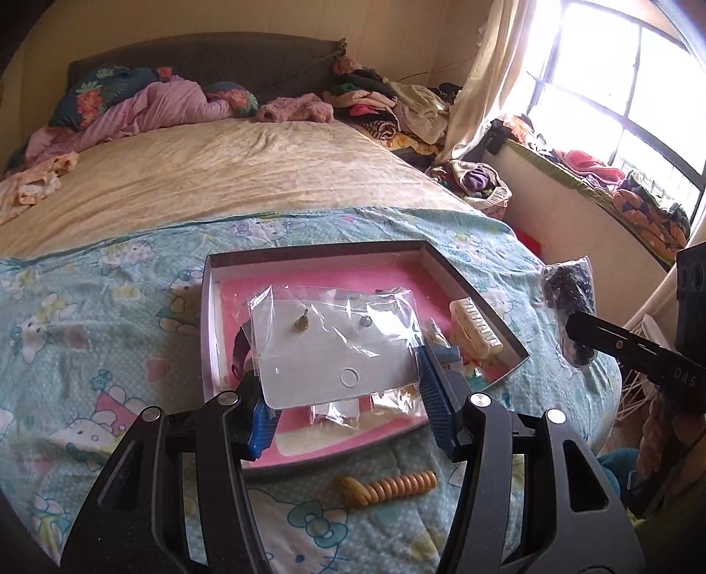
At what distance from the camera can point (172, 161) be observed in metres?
0.568

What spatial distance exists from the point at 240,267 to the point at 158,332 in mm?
119

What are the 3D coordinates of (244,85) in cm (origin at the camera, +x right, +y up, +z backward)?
(-71.3, 128.9, -134.4)

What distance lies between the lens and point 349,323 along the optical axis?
4.09 inches

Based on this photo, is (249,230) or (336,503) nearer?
(336,503)

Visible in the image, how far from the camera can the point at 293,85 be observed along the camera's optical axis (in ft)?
4.913

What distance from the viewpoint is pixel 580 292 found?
0.419ft

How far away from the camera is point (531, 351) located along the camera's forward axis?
29.9cm

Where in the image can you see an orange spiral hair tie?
(388, 484)

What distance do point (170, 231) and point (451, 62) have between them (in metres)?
2.497

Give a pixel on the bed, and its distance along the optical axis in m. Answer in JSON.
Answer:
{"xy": [221, 177], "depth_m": 0.520}

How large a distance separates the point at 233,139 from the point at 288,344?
3.135 ft

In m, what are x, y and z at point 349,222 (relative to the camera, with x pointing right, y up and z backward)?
(-0.005, 0.099, -0.451)

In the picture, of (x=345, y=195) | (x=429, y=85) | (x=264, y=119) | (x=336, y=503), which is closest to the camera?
(x=336, y=503)

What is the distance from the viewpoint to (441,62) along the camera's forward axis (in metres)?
1.742

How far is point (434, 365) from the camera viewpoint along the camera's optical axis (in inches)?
3.70

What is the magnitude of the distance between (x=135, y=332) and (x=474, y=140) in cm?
192.3

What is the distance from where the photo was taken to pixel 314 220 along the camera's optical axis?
43.2 centimetres

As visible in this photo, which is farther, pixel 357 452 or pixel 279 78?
pixel 279 78
